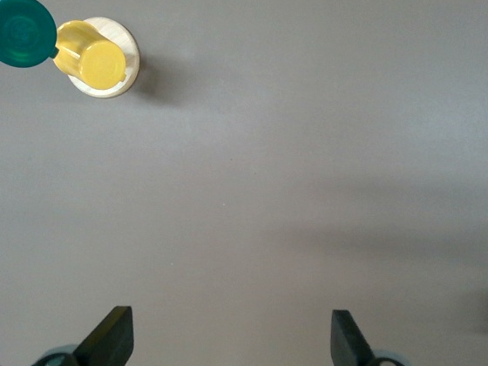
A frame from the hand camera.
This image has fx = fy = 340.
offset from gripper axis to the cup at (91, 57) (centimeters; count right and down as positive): (-19.8, -22.1)
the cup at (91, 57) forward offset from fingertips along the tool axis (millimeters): 284
